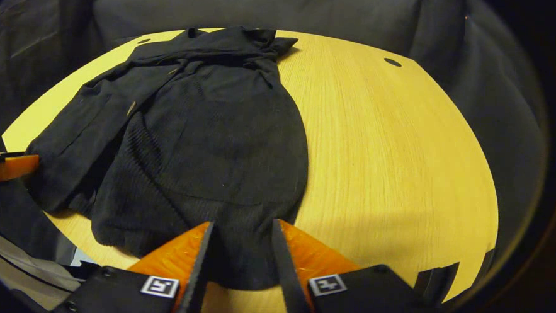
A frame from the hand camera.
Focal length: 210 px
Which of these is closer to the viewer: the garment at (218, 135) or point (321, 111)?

The garment at (218, 135) is closer to the camera.

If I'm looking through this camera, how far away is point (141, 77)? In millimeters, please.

It's 294 millimeters away.

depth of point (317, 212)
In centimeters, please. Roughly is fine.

It's about 18 centimeters away.

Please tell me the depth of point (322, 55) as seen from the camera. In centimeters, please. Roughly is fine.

Approximately 46 centimeters.

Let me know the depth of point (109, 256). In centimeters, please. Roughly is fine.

Depth: 12 centimeters.

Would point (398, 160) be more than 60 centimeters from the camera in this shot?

No.

